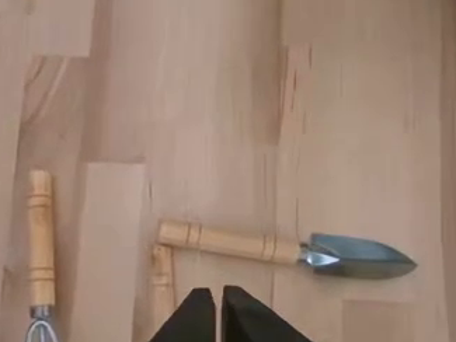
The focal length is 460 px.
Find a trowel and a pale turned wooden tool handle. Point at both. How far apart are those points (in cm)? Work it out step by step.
Trowel: pixel (338, 255), depth ≈ 29.9 cm
Pale turned wooden tool handle: pixel (160, 269), depth ≈ 29.7 cm
Gap across the image ≈ 11.8 cm
Depth gap = 29.9 - 29.7 = 0.2 cm
Straight-line distance = √(gap across the image² + depth gap²) = √(11.8² + 0.2²) = 11.8 cm
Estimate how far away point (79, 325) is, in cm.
30.4
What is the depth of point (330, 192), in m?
0.309
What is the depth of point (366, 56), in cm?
32.1
